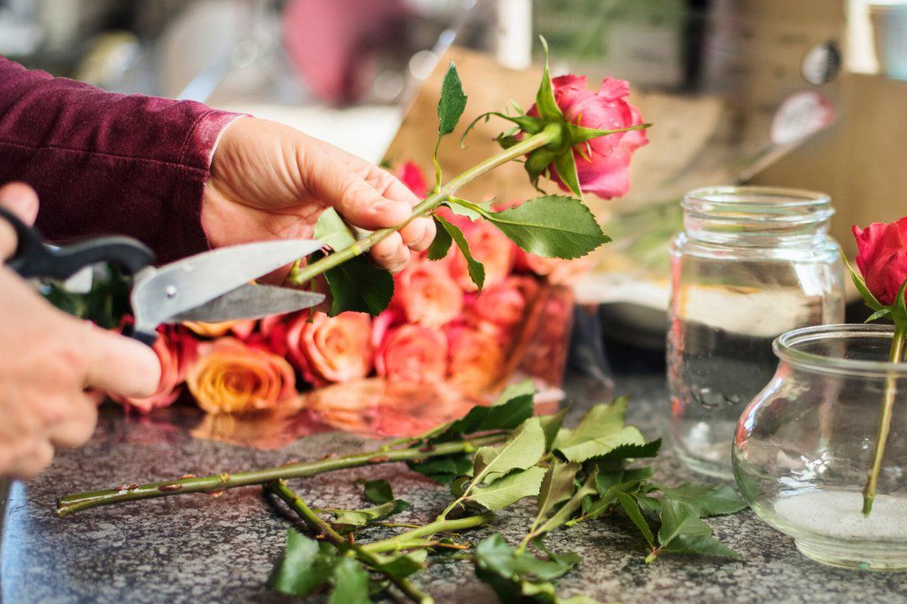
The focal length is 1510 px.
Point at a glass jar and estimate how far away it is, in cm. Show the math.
Pixel: (741, 306)
Edge pixels: (685, 461), (783, 189)
Size in pixels = sqrt((783 - 685)^2 + (461 - 189)^2) = 289 px
Real size ≈ 16.7 cm
Depth = focal length * real size / size in pixels = 1510 * 16.7 / 289 = 87.3 cm
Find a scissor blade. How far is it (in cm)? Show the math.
Pixel: (207, 278)
Edge pixels: (132, 306), (317, 242)
Size in pixels = sqrt((317 - 132)^2 + (306 - 242)^2) = 196 px
Real size ≈ 8.7 cm
Depth = focal length * real size / size in pixels = 1510 * 8.7 / 196 = 67.0 cm
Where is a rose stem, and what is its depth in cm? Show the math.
Pixel: (266, 474)
Edge pixels: (55, 509), (503, 439)
Size in pixels = sqrt((503 - 55)^2 + (509 - 439)^2) = 453 px
Real size ≈ 24.1 cm
Depth = focal length * real size / size in pixels = 1510 * 24.1 / 453 = 80.3 cm
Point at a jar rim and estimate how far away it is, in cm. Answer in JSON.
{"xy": [870, 367], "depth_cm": 70.0}
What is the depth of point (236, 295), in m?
0.688
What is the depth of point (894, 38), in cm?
108.9
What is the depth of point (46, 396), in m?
0.619
